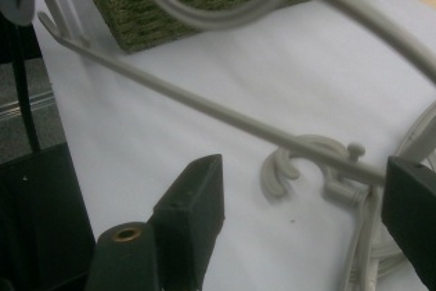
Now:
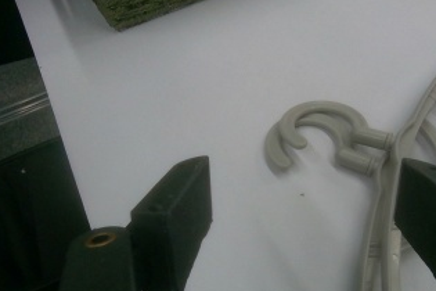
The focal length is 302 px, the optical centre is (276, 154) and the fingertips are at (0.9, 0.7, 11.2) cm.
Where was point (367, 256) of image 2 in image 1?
[347, 281]
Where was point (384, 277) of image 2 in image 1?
out of view
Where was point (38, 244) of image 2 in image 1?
[37, 251]
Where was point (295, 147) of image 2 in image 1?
[288, 177]
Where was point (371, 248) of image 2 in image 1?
[352, 274]
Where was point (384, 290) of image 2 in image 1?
out of view
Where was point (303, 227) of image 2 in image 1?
[293, 252]
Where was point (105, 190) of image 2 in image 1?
[110, 201]
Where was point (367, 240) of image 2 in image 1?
[349, 266]
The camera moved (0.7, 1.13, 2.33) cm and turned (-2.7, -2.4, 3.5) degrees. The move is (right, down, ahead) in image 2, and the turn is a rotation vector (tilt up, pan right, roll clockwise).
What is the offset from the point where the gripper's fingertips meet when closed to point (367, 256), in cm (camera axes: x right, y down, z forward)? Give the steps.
In image 1: (347, 281)
Lens distortion: small
Without the rotation = (347, 281) rotated by (2.7, 2.4, -3.5) degrees = (366, 261)
Parallax in y = 261 − 256 = 5 px, too small to triangulate
Depth by eye ≈ 17.4 cm
Right of the camera = (x − centre x) × depth / focal length = (367 − 276) × 17.4 / 302 = 5.2 cm
Down from the camera = (y − centre y) × depth / focal length = (256 − 154) × 17.4 / 302 = 5.9 cm
From the fingertips = (right, down, depth) − fingertips = (5.2, 5.9, 17.4) − (0.9, 0.7, 11.2) = (4.3, 5.2, 6.2) cm
Between the fingers? no
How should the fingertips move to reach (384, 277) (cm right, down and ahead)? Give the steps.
In image 1: out of view, so can't triangulate
Depth by eye ≈ 16.0 cm
Right of the camera = (x − centre x) × depth / focal length = (384 − 276) × 16.0 / 302 = 5.7 cm
Down from the camera = (y − centre y) × depth / focal length = (277 − 154) × 16.0 / 302 = 6.5 cm
From the fingertips = (right, down, depth) − fingertips = (5.7, 6.5, 16.0) − (0.9, 0.7, 11.2) = (4.8, 5.8, 4.8) cm
Between the fingers? no
